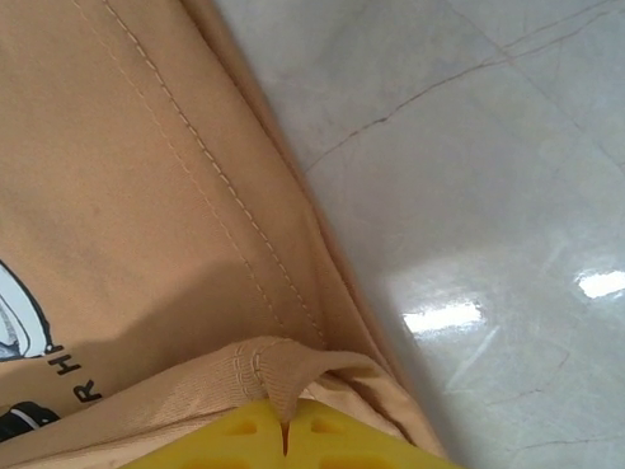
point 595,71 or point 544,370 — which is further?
point 544,370

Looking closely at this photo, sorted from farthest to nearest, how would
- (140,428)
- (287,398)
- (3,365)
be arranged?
(3,365), (140,428), (287,398)

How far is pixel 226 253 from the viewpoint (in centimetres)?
10.9

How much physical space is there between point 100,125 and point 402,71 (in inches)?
2.44

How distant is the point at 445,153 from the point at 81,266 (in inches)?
3.41

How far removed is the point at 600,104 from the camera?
88 mm

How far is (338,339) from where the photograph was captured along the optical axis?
0.113 metres

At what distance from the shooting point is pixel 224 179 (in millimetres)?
103

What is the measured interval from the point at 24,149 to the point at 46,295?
38 mm

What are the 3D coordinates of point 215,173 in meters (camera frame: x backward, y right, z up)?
(-0.102, -0.020, 0.013)

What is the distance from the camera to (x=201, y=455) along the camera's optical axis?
2.74 inches

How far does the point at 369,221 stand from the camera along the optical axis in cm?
10.2

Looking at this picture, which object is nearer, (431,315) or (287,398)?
(287,398)

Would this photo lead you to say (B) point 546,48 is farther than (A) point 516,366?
No

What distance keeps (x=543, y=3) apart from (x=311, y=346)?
0.080m

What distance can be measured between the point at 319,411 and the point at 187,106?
6.3cm

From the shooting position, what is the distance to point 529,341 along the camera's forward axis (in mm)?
110

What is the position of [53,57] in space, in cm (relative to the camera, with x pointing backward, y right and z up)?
(-9.8, -5.3, 3.6)

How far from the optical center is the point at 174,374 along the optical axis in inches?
4.28

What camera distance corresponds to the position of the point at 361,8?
86 millimetres

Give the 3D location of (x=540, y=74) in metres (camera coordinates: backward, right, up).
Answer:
(-0.087, 0.038, 0.027)

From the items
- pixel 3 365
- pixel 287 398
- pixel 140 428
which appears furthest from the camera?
pixel 3 365

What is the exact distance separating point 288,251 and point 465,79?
4.8 cm
